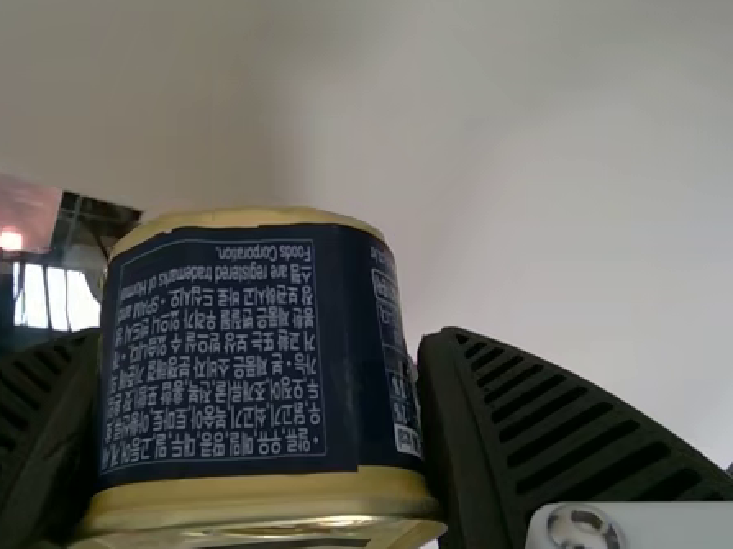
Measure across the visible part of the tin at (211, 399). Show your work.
Physical size ≈ 5.0 cm
Endpoints: (98, 407), (414, 386)
Size in pixels = √((414 − 98)² + (407 − 386)²) = 317 px
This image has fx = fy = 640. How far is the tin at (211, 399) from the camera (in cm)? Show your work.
Distance from the camera = focal length × physical size / size in pixels = 640 × 5.0 / 317 = 10.1 cm
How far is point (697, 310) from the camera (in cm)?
27.8
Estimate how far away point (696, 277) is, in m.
0.26
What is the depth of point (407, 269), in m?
0.20
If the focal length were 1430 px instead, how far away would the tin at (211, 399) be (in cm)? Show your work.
Distance from the camera = focal length × physical size / size in pixels = 1430 × 5.0 / 317 = 22.6 cm
